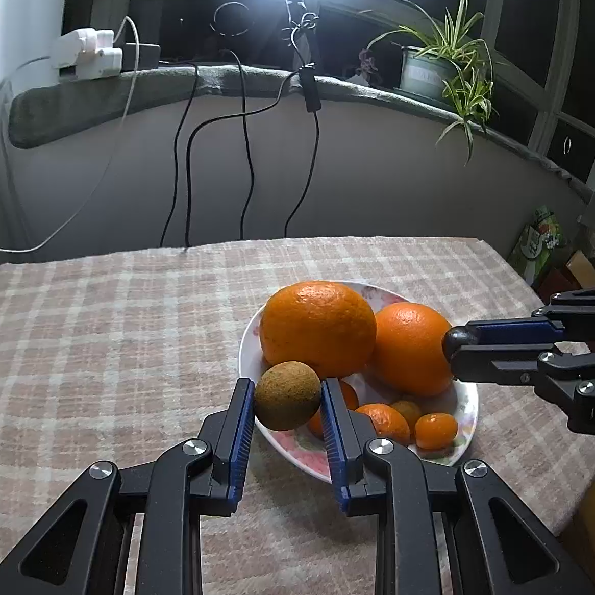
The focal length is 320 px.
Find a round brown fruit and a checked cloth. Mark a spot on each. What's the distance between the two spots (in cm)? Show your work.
Round brown fruit: pixel (288, 395), depth ≈ 10.7 cm
Checked cloth: pixel (90, 336), depth ≈ 22.7 cm
Gap across the image ≈ 16.7 cm
Depth gap = 22.7 - 10.7 = 12.0 cm
Straight-line distance = √(gap across the image² + depth gap²) = √(16.7² + 12.0²) = 20.6 cm
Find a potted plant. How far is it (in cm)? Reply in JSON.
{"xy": [442, 70], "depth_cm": 39.1}
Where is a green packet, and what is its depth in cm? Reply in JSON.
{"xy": [537, 241], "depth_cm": 65.2}
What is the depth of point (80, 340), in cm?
22.2
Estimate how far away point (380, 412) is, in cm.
15.5
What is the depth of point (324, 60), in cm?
87.5
